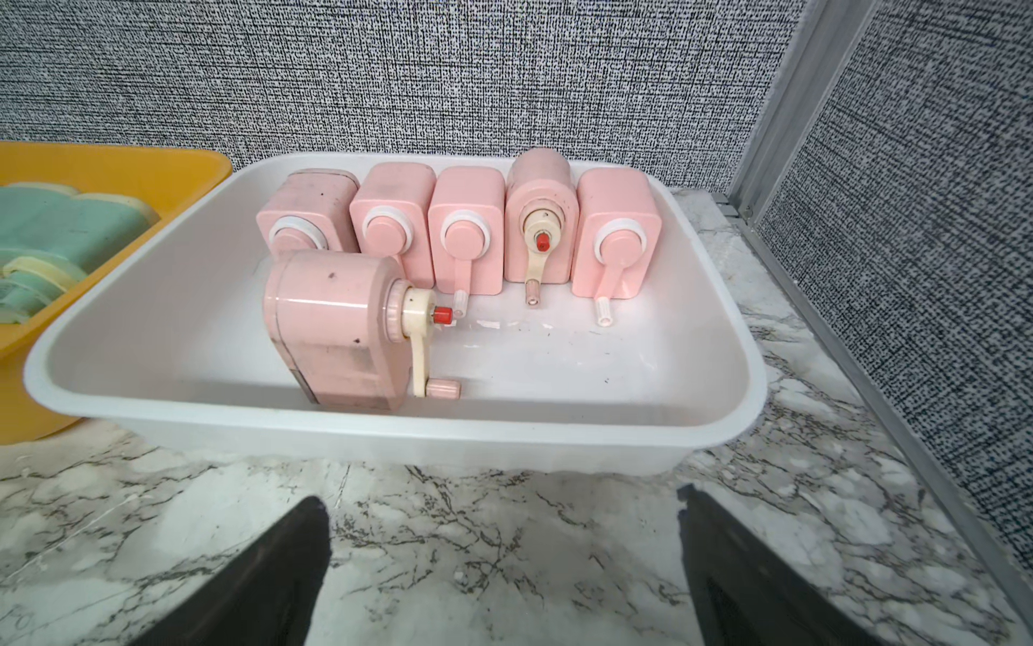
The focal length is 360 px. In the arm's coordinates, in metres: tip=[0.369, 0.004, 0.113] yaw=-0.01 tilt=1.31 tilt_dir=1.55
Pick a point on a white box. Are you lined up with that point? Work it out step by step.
White box: pixel (390, 436)
Spot straight below the gripper: (501, 615)
Gap right in the picture ~ -0.046 m
Gap up in the picture ~ 0.042 m
Picture right, in the arm's axes = (cos(yaw), sin(yaw)) = (cos(-0.01), sin(-0.01)) = (1.000, -0.010)
Picture up, in the arm's axes = (-sin(yaw), cos(yaw)) = (0.010, 1.000)
Move = gap right * picture right + gap up * picture up = -0.046 * (1.000, -0.010) + 0.042 * (0.010, 1.000) = (-0.046, 0.042) m
New position = tip + move = (0.369, 0.004) + (-0.046, 0.042) = (0.323, 0.046) m
Distance to move = sqrt((-0.046)**2 + 0.042**2) = 0.062 m
Lined up (within 0.02 m)? 0.062 >= 0.02, so no
